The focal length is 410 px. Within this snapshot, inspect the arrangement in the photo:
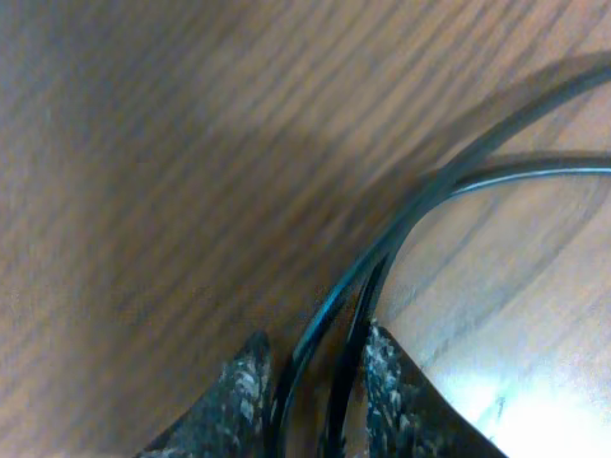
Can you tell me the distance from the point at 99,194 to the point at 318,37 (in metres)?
0.06

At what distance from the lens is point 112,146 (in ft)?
0.32

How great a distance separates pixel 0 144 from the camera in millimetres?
100

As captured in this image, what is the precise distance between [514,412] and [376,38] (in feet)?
0.31

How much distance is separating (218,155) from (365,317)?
51 mm

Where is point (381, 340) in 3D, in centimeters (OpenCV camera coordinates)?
(1.5, 2.3, 8.4)

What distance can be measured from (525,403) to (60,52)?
13.8cm

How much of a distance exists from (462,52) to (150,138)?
0.08m

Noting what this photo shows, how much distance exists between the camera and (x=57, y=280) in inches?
3.90

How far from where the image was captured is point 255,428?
7.1 cm

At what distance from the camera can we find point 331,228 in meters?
0.10

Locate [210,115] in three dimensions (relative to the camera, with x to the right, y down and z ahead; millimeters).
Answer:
(-22, -27, 98)

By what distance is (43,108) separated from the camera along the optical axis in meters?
0.10

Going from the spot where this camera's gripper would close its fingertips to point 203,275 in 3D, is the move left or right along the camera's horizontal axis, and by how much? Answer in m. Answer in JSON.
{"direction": "left", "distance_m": 0.025}

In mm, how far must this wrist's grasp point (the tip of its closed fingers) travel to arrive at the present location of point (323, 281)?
22

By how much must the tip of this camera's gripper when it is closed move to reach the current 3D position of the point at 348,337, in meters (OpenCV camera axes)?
(0.009, -0.009, 0.001)

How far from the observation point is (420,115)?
9.6cm

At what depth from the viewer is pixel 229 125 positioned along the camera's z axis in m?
0.10

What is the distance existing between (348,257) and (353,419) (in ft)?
0.14

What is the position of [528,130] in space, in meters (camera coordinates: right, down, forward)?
(0.052, -0.023, 0.095)

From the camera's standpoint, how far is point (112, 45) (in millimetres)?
99
